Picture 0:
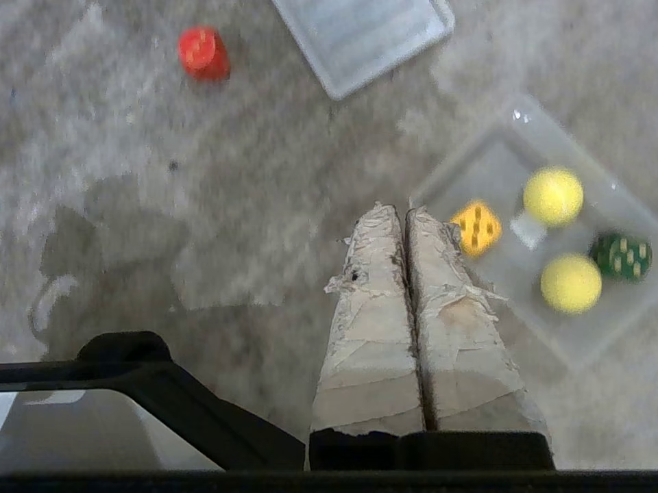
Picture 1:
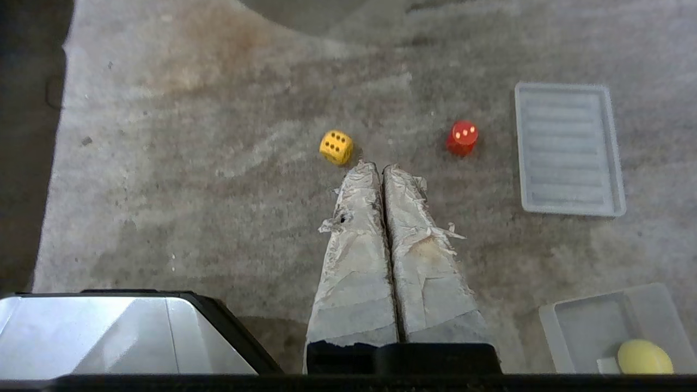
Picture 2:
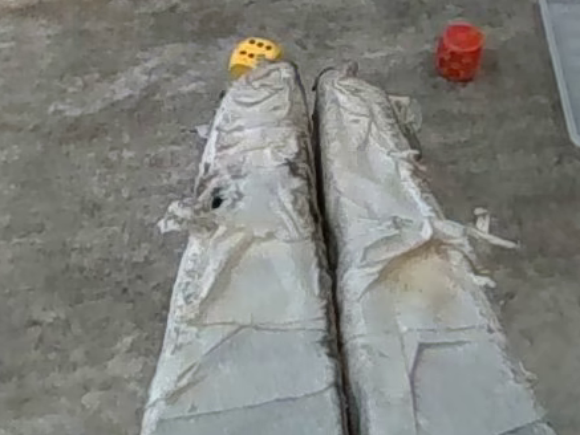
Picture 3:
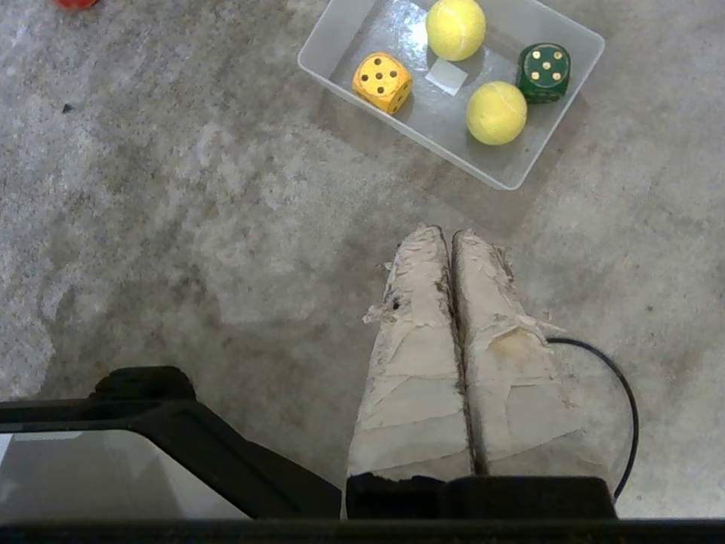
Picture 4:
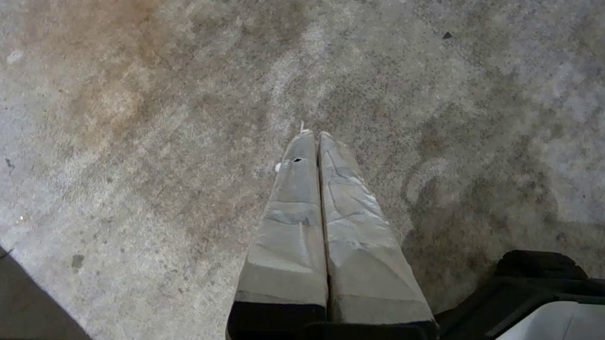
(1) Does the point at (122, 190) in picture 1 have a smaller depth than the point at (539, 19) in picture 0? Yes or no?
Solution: No.
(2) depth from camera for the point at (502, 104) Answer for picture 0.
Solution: About 54.3 cm.
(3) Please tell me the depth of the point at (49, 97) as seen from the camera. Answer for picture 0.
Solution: About 63.1 cm.
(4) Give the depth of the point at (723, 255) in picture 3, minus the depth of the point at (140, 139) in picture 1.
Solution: -22.9 cm.
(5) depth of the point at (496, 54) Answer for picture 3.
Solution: About 54.7 cm.
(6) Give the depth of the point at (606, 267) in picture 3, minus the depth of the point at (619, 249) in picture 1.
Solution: -8.9 cm.
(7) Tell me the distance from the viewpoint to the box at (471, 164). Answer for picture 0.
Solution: About 54.6 cm.
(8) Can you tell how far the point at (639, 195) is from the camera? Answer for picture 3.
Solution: About 52.6 cm.
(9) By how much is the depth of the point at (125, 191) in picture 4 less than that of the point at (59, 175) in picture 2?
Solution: 37.0 cm.
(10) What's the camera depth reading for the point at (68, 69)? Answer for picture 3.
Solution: About 63.2 cm.
